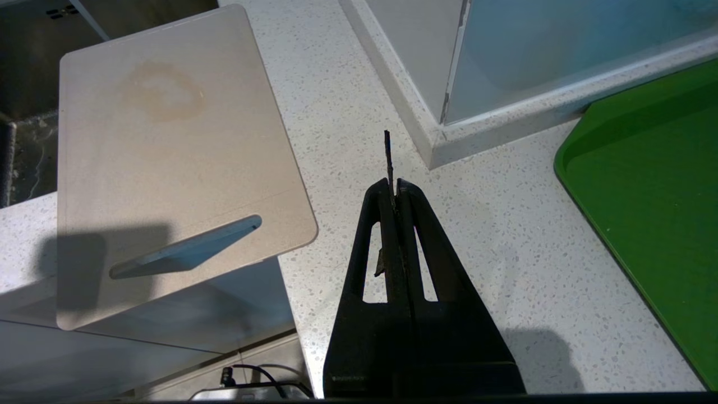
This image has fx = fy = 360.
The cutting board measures 247 millimeters across.
